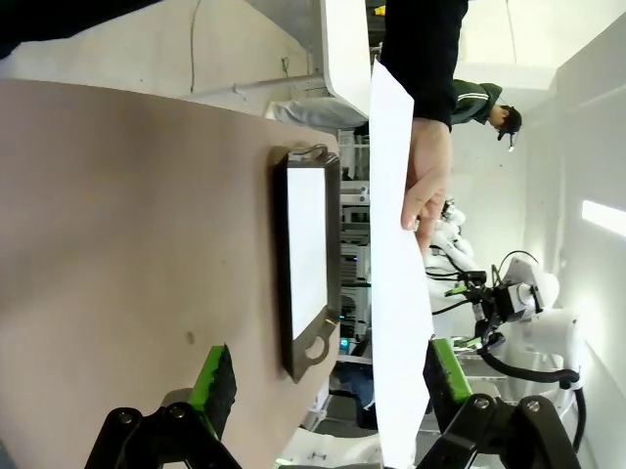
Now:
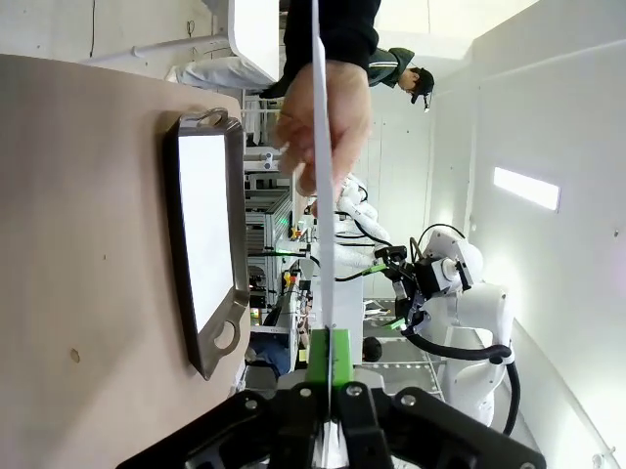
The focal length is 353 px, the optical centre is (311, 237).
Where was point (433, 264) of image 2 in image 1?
[510, 288]
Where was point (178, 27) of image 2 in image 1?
[274, 65]
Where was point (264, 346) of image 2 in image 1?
[349, 376]
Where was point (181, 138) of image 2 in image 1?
[289, 170]
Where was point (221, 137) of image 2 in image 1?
[321, 170]
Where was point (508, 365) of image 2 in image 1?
[576, 391]
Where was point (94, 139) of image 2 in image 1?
[219, 167]
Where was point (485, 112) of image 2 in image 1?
[573, 144]
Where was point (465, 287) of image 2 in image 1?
[537, 311]
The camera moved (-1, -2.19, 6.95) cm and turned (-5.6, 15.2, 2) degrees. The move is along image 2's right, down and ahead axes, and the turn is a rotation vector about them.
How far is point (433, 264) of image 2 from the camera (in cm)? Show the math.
In image 1: (510, 288)
Lens distortion: too large to triangulate
Depth by eye ≈ 57.6 cm
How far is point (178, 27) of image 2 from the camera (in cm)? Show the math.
In image 1: (274, 65)
Lens distortion: too large to triangulate
Depth by eye ≈ 204.2 cm
